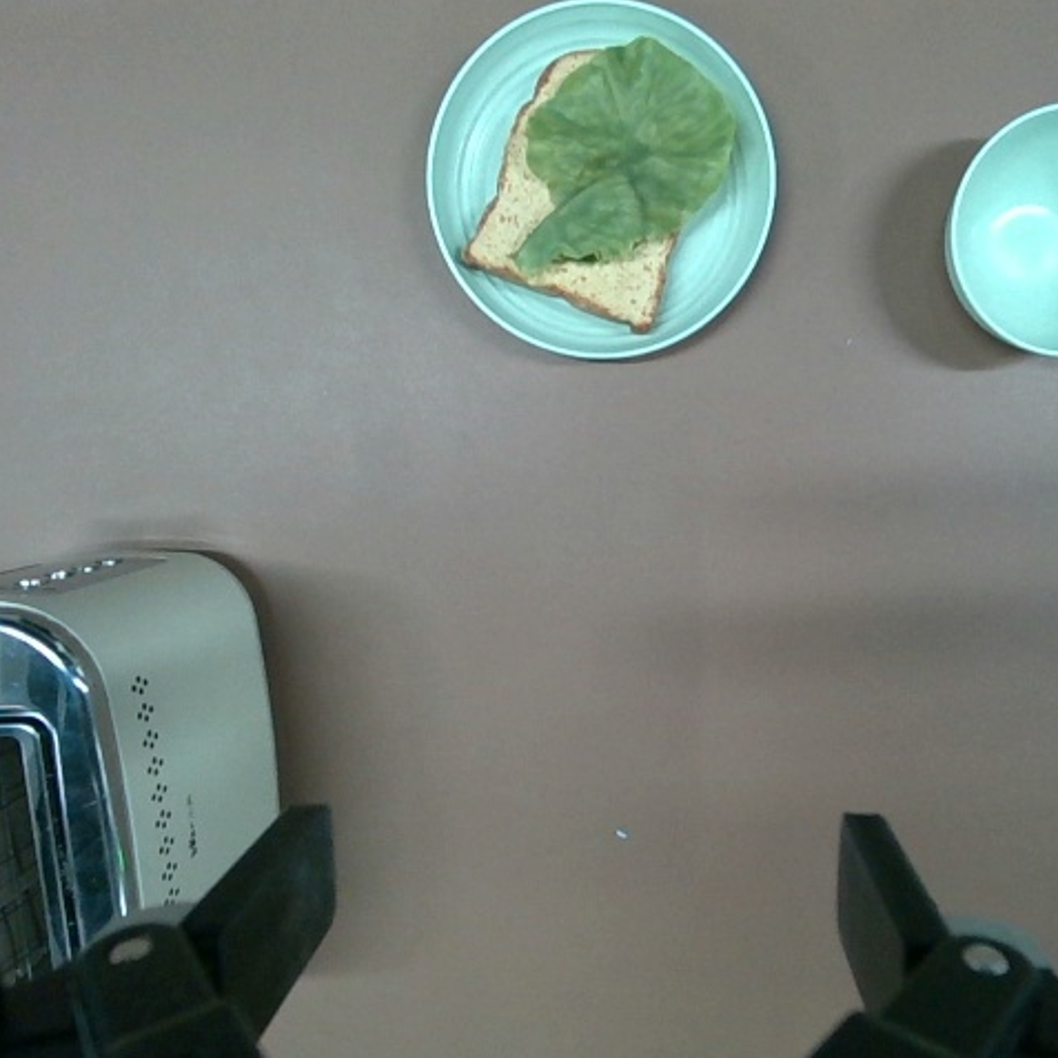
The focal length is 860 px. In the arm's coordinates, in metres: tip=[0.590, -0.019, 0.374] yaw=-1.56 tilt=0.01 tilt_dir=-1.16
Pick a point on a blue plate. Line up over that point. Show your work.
Blue plate: at (719, 247)
Going straight down, the gripper lands at: (620, 584)
Offset right in the picture ≈ 0.064 m
Offset up in the picture ≈ 0.201 m
Picture right, in the arm's axes = (cos(yaw), sin(yaw)) = (cos(-1.56), sin(-1.56)) = (0.011, -1.000)
Picture up, in the arm's axes = (-sin(yaw), cos(yaw)) = (1.000, 0.011)
Move = offset right × picture right + offset up × picture up = 0.064 × (0.011, -1.000) + 0.201 × (1.000, 0.011) = (0.202, -0.062) m
Goal = tip + move = (0.590, -0.019) + (0.202, -0.062) = (0.792, -0.081) m
Length of the move = √(0.202² + (-0.062)²) = 0.211 m
Lined up already (within 0.02 m)? 0.211 ≥ 0.02, so no
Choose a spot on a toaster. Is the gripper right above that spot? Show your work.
Toaster: at (98, 735)
Going straight down, the gripper lands at: (620, 584)
Offset right in the picture ≈ -0.223 m
Offset up in the picture ≈ -0.037 m
Picture right, in the arm's axes = (cos(yaw), sin(yaw)) = (cos(-1.56), sin(-1.56)) = (0.011, -1.000)
Picture up, in the arm's axes = (-sin(yaw), cos(yaw)) = (1.000, 0.011)
Move = offset right × picture right + offset up × picture up = -0.223 × (0.011, -1.000) + (-0.037) × (1.000, 0.011) = (-0.039, 0.223) m
Goal = tip + move = (0.590, -0.019) + (-0.039, 0.223) = (0.551, 0.204) m
Length of the move = √((-0.039)² + 0.223²) = 0.226 m
Lined up (within 0.02 m)? 0.226 ≥ 0.02, so no
